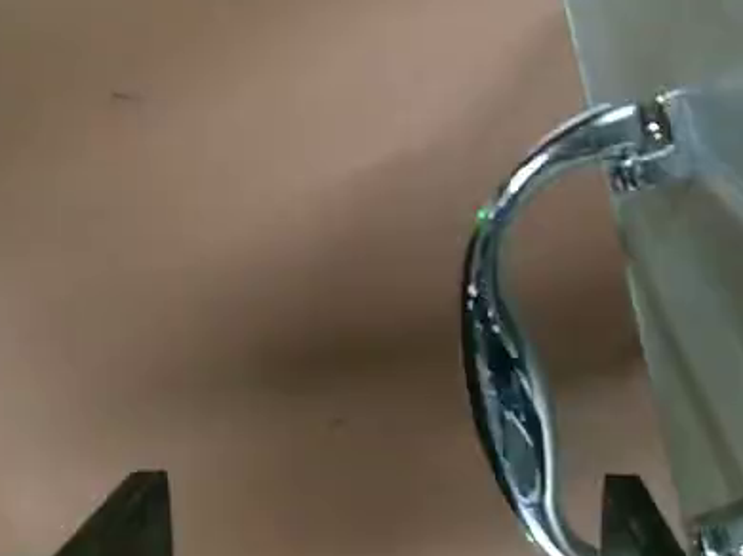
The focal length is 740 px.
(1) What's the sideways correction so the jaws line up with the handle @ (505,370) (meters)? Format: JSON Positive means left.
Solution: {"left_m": -0.026}
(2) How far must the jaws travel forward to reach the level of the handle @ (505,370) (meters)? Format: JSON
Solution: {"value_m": 0.019}
